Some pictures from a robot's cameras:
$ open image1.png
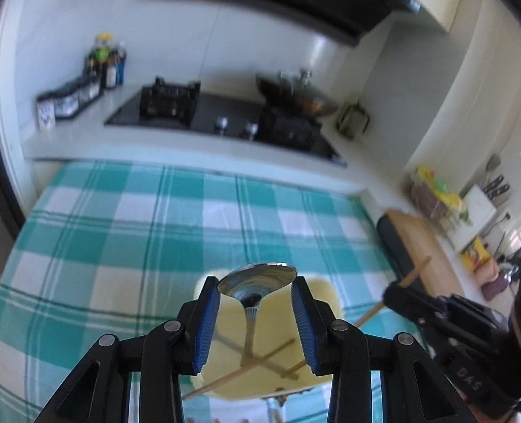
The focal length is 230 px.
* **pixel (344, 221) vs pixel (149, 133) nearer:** Pixel (149, 133).
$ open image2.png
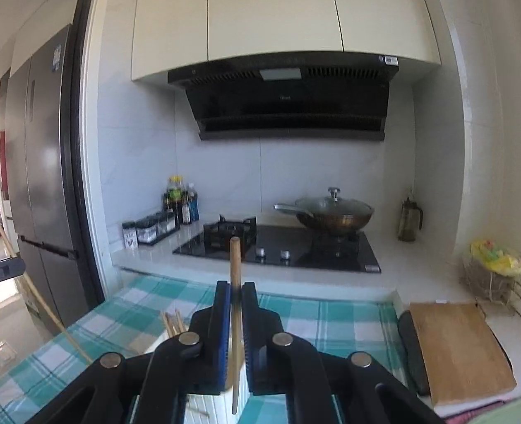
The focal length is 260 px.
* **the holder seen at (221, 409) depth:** 28.3cm.
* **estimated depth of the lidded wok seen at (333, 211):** 85.6cm.
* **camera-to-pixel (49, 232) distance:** 91.6cm.
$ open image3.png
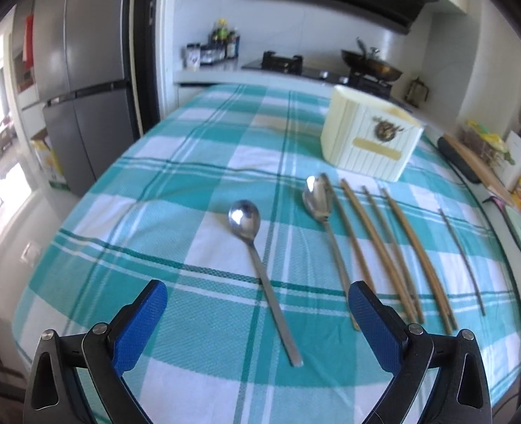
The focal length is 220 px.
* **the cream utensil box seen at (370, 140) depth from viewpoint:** 31.1cm.
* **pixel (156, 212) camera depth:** 24.3cm.
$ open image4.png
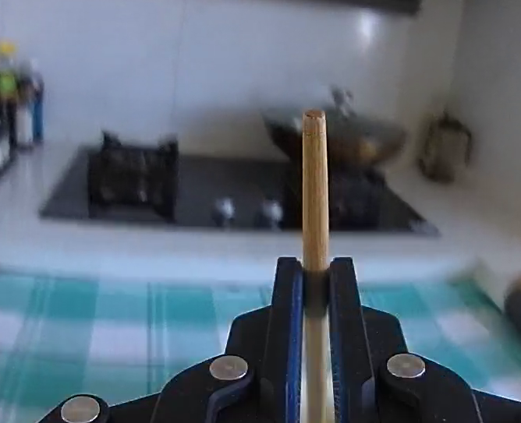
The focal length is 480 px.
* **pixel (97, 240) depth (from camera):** 74.1cm.
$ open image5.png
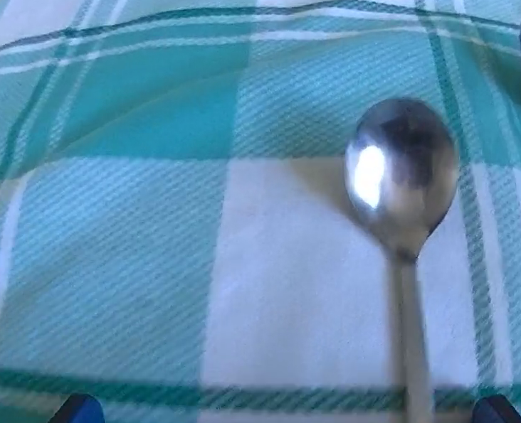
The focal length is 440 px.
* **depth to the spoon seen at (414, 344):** 11.2cm.
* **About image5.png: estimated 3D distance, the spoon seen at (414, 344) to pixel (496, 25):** 16.8cm.
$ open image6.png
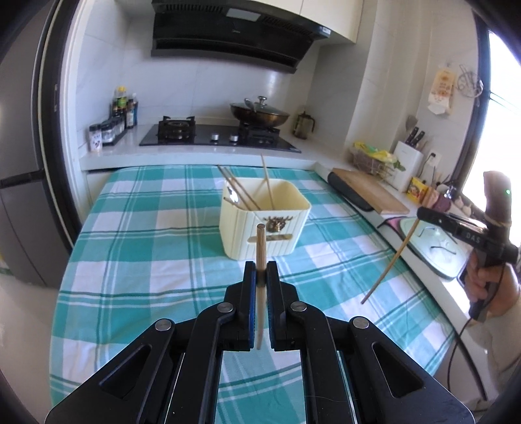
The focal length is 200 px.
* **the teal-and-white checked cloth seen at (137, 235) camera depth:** 39.4cm.
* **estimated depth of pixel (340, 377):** 3.6cm.
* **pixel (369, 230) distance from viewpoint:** 59.3cm.
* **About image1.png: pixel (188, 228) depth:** 40.1cm.
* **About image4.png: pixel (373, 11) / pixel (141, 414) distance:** 130.2cm.
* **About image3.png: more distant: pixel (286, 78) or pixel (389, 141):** Pixel (286, 78).
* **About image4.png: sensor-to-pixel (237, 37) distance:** 117.8cm.
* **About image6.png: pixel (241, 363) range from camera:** 23.7cm.
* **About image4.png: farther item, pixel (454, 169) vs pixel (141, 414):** Pixel (454, 169).
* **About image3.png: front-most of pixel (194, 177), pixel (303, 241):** Pixel (303, 241).
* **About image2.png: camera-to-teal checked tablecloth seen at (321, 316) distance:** 63.4cm.
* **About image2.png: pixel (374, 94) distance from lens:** 89.2cm.
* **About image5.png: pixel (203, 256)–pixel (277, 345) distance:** 3.5cm.
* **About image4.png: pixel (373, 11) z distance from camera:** 119.9cm.
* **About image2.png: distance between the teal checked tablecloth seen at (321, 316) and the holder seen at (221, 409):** 41.3cm.
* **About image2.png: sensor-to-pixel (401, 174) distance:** 110.5cm.
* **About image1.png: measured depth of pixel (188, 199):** 45.2cm.
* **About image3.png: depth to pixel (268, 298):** 18.7cm.
